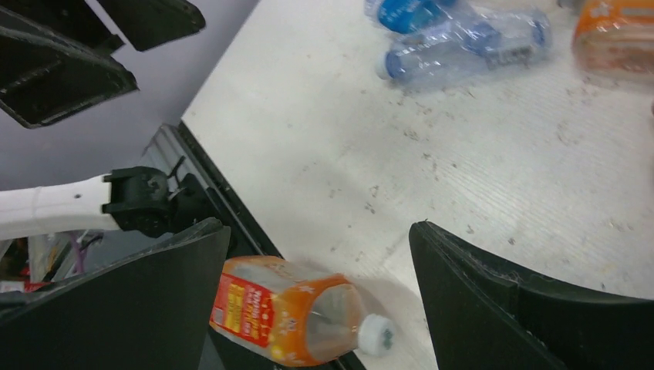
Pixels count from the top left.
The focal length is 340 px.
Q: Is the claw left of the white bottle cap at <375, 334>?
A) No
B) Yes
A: B
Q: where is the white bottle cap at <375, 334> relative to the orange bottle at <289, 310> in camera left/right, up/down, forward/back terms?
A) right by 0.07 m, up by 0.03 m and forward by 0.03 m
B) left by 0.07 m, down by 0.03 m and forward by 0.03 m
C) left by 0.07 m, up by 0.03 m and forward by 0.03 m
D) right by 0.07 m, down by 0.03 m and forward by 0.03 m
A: D
